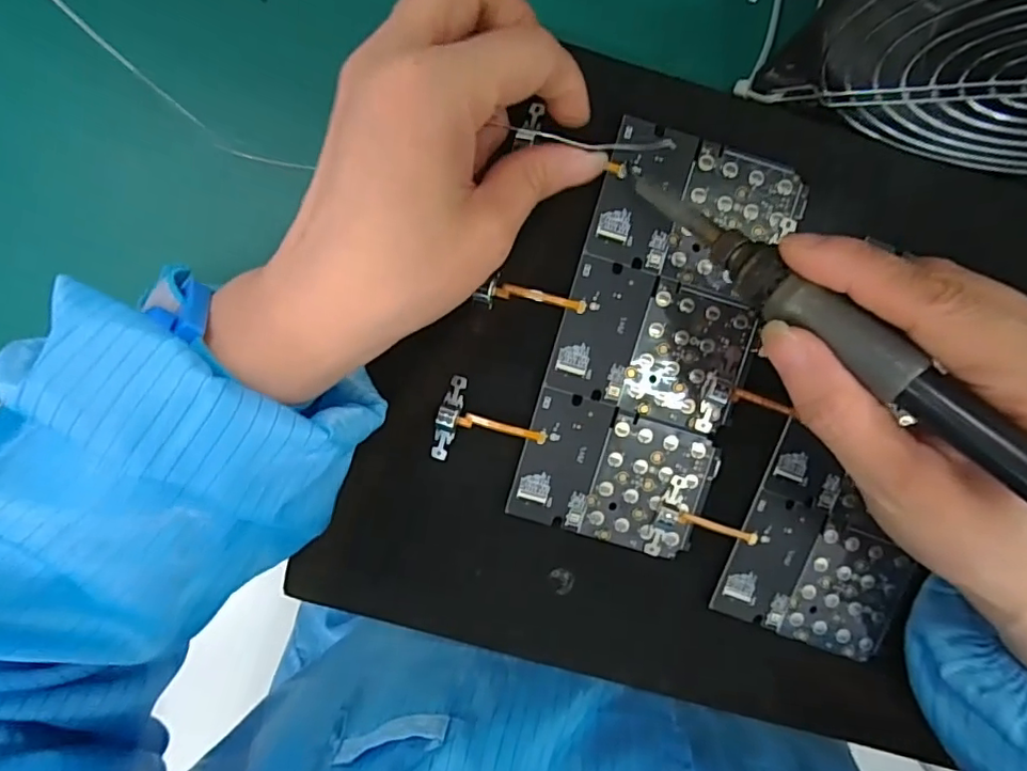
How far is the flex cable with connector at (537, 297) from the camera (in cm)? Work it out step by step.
Edges: (476, 291), (587, 308)
True size ≈ 4.5 cm
Apparent size = √((587 − 476)² + (308 − 291)²) = 112 px
Focal length ≈ 600 px
Distance = focal length × true size / apparent size = 600 × 4.5 / 112 = 24.1 cm
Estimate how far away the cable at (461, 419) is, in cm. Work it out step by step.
Edges: (433, 434), (547, 434)
True size ≈ 4.7 cm
Apparent size = 547 − 433 = 114 px
Distance = focal length × true size / apparent size = 600 × 4.7 / 114 = 24.7 cm
